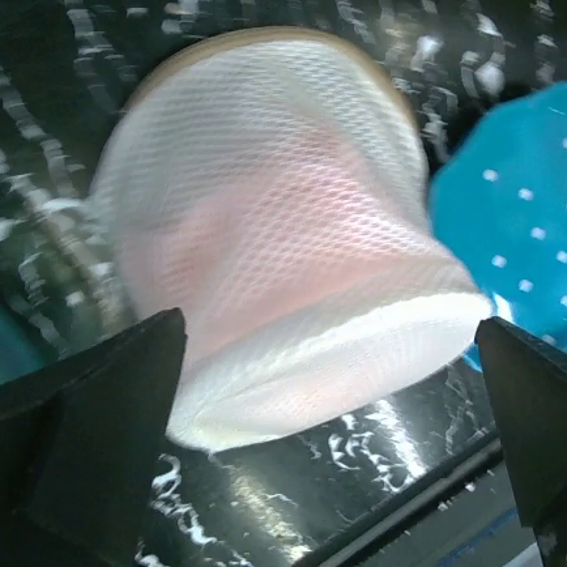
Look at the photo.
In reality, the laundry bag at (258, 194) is 17 centimetres wide.
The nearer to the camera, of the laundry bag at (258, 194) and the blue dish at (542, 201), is the laundry bag.
